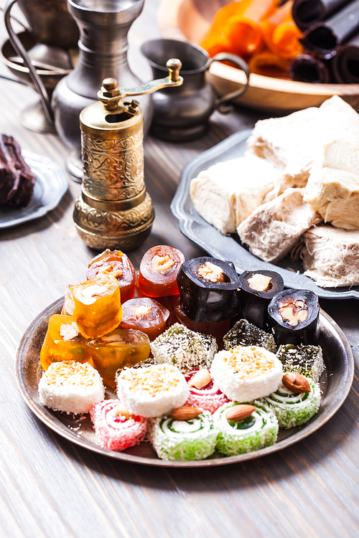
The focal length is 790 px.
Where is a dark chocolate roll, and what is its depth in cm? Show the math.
Location: (208, 289)
Edges: (194, 257), (222, 321)
Span in pixels = √((222 − 194)² + (321 − 257)²) = 70 px
True span ≈ 4.3 cm
Depth = focal length × true span ÷ span in pixels = 790 × 4.3 ÷ 70 = 48.5 cm
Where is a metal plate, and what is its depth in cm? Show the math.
Location: (145, 450)
Edges: (24, 398), (346, 395)
Span in pixels = √((346 − 24)² + (398 − 395)²) = 322 px
True span ≈ 19.4 cm
Depth = focal length × true span ÷ span in pixels = 790 × 19.4 ÷ 322 = 47.6 cm
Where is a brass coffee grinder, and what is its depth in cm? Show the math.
Location: (116, 167)
Edges: (103, 249), (126, 88)
Span in pixels = √((126 − 103)² + (249 − 88)²) = 163 px
True span ≈ 11.6 cm
Depth = focal length × true span ÷ span in pixels = 790 × 11.6 ÷ 163 = 56.2 cm
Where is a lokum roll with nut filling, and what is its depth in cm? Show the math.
Location: (152, 389)
Edges: (117, 389), (189, 390)
Span in pixels = √((189 − 117)² + (390 − 389)²) = 72 px
True span ≈ 4.0 cm
Depth = focal length × true span ÷ span in pixels = 790 × 4.0 ÷ 72 = 43.9 cm
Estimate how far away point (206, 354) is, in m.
0.480
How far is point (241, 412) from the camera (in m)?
0.441
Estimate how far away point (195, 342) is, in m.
0.479
